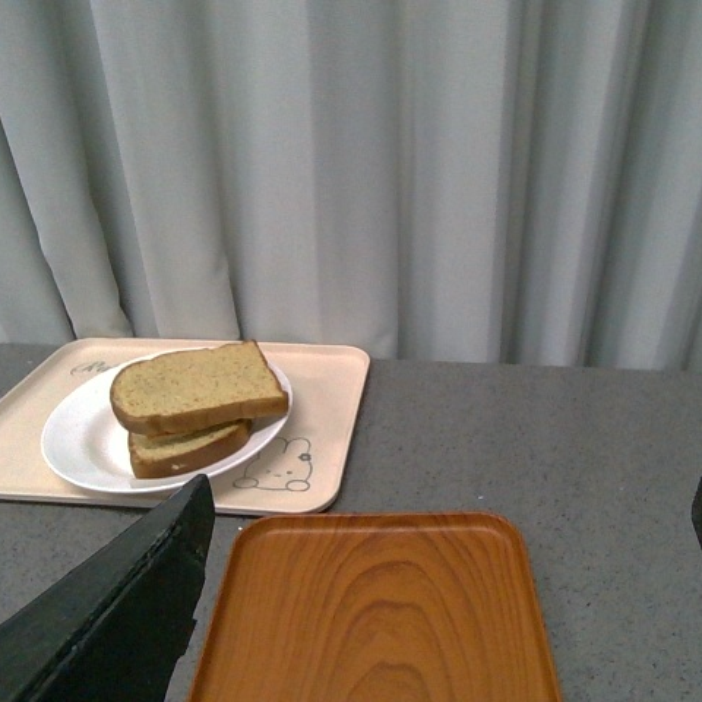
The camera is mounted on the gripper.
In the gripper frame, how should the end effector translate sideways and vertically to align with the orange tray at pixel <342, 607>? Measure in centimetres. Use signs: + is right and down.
(-4.4, 27.9)
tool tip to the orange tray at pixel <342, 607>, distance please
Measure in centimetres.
33.7
